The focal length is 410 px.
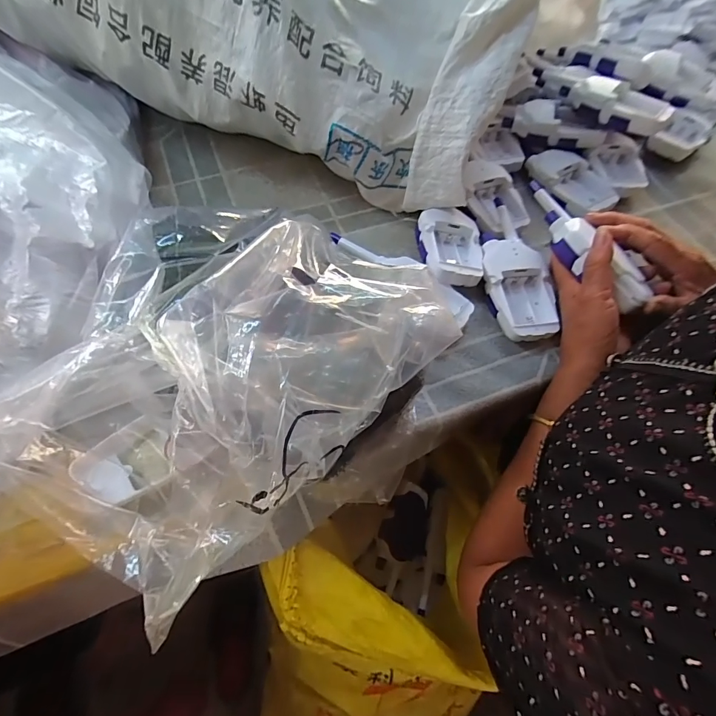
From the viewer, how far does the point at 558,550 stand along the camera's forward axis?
0.24m

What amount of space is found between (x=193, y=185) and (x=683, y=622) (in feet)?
1.82

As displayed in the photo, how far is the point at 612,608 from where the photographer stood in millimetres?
181

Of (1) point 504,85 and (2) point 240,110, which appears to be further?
(2) point 240,110

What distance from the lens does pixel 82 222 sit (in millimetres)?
328

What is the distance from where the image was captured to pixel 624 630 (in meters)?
0.17

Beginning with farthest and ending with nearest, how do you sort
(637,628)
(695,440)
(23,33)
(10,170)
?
(23,33) → (10,170) → (695,440) → (637,628)

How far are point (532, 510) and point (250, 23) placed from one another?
1.537 ft

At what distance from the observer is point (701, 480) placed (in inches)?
7.33

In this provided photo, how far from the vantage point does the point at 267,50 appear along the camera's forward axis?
1.218ft

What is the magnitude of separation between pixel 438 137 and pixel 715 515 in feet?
1.16

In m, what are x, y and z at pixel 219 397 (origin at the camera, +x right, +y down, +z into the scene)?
(-0.067, 0.019, 0.197)

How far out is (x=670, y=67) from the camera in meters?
0.47

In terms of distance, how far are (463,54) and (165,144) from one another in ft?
1.22

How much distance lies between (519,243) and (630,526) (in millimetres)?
286

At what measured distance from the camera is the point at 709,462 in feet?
0.61

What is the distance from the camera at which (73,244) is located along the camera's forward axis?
31.8cm

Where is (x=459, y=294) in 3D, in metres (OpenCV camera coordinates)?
(0.099, -0.062, 0.394)

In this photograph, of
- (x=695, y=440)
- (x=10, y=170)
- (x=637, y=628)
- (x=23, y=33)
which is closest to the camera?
(x=637, y=628)

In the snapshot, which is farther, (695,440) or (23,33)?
(23,33)

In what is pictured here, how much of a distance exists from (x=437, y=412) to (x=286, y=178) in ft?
1.12

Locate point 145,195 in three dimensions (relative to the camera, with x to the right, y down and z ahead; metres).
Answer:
(-0.208, -0.159, 0.397)

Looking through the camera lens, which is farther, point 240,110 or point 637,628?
point 240,110
